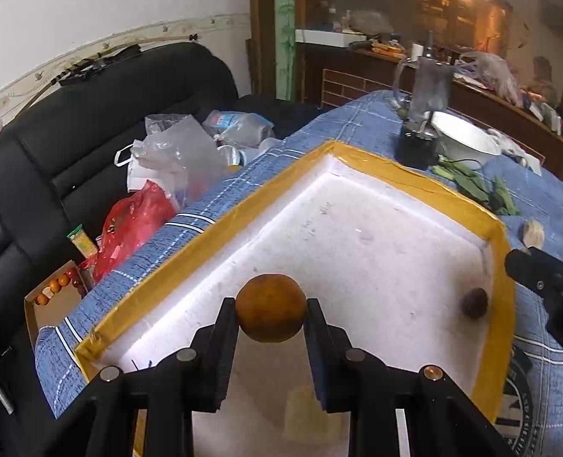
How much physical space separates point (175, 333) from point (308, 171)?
18.8 centimetres

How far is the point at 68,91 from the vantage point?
0.506 m

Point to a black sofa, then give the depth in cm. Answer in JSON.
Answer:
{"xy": [61, 154], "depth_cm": 51.7}

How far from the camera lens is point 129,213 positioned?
1.513ft

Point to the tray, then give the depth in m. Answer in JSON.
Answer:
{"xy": [205, 243], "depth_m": 0.172}

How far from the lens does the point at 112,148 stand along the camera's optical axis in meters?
0.642

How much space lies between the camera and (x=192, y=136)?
534 mm

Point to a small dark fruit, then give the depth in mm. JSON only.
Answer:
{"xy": [474, 302], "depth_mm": 162}

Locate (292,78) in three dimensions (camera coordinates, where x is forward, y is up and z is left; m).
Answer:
(1.102, 0.714, -0.057)

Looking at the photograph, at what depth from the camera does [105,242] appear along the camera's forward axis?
0.399 meters

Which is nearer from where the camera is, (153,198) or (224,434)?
(224,434)

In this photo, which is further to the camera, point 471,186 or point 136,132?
point 136,132

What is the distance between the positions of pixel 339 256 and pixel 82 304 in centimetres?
22.0

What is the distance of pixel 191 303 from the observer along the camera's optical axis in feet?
0.568

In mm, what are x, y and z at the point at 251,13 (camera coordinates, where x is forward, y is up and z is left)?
(886, 973, 120)

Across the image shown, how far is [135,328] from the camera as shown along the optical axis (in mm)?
140

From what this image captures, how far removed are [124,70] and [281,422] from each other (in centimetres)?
95.0

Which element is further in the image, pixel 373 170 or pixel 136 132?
pixel 136 132

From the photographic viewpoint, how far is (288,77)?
3.781 feet

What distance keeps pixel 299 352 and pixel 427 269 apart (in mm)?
133

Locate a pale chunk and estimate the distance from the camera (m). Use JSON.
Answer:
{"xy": [309, 415], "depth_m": 0.125}
